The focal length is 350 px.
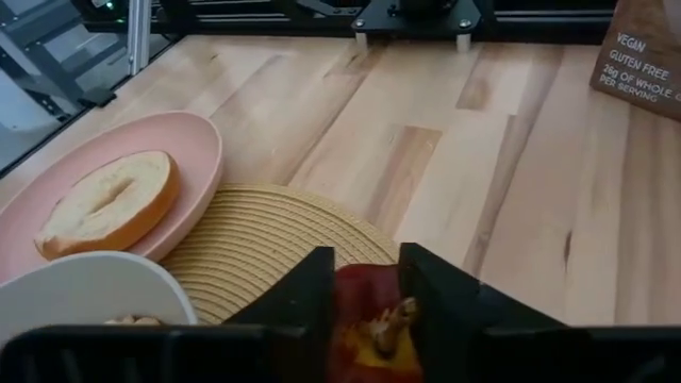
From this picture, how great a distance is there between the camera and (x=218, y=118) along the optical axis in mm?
353

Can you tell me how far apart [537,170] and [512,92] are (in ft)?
0.285

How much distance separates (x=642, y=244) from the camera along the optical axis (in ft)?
0.592

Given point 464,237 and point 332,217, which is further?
point 332,217

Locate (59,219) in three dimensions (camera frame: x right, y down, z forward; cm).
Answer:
(-20.7, 1.9, 25.4)

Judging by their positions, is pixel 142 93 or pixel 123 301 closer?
pixel 123 301

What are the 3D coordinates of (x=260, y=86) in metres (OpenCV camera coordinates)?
(-0.084, -0.117, 0.375)

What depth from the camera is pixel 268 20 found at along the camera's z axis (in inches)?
17.50

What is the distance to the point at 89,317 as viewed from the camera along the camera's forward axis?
188 mm

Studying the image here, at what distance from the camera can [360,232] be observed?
22.6 centimetres

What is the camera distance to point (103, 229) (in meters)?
0.236

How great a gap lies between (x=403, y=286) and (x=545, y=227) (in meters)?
0.144

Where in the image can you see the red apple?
(366, 318)

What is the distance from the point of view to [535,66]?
11.54 inches

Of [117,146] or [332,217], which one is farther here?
[117,146]

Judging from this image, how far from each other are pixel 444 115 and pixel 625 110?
4.84 inches

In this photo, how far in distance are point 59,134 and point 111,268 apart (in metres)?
0.344

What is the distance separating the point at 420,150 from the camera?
26.0 cm
